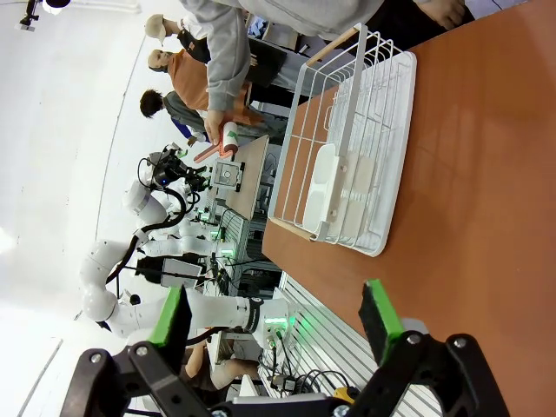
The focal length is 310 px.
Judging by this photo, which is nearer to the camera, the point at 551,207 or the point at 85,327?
the point at 551,207

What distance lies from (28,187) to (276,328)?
3633 millimetres

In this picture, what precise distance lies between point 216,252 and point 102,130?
85.91 inches

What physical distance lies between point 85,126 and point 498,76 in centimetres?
380.2

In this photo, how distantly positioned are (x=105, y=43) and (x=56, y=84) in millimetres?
771

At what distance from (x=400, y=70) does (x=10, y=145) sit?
417.5 cm

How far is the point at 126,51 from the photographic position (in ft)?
10.001

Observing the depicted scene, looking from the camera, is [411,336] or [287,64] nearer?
[411,336]

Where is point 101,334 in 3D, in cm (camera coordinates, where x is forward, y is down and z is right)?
(312.0, 142.1, -209.6)

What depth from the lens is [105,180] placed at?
10.604ft

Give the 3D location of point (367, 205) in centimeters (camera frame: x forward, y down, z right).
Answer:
(64.3, -1.9, 18.7)

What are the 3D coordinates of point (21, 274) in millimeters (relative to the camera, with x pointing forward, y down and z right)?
(3016, 762, -3301)

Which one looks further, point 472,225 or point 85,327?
point 85,327

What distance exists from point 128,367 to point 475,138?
51.0 centimetres

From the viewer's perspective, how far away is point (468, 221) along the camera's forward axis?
0.404m

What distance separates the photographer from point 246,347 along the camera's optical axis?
1.643 m

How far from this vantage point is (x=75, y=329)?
9.903 feet

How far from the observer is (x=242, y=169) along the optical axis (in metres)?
2.178

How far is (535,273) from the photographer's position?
28.0 centimetres

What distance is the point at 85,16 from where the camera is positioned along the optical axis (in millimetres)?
2803

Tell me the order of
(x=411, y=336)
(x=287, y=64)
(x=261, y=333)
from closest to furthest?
(x=411, y=336)
(x=261, y=333)
(x=287, y=64)

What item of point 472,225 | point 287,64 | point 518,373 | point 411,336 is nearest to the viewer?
point 411,336

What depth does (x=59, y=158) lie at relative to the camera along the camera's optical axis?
3.015 m
